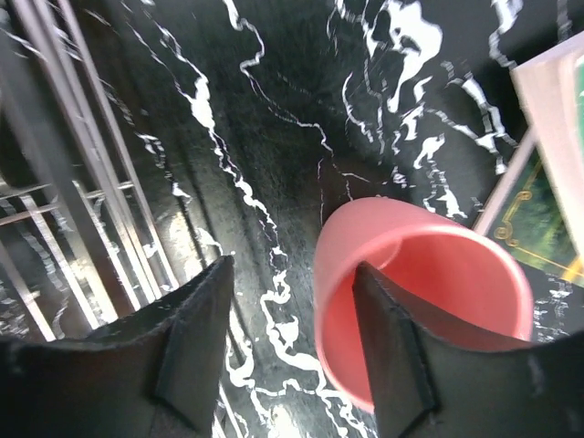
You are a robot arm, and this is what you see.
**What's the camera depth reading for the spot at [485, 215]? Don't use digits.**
two hundred twenty millimetres

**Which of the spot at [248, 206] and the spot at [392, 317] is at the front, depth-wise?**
the spot at [392, 317]

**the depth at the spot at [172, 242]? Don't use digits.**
two hundred twenty-eight millimetres

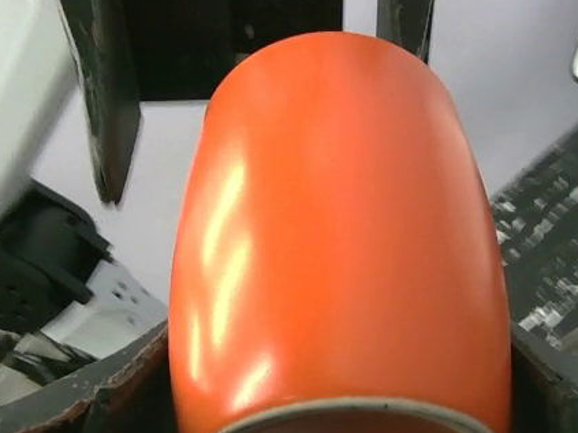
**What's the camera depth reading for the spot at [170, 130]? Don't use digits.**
six hundred ninety-four millimetres

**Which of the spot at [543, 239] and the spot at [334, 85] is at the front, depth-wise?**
the spot at [334, 85]

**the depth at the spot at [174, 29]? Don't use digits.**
two hundred thirteen millimetres

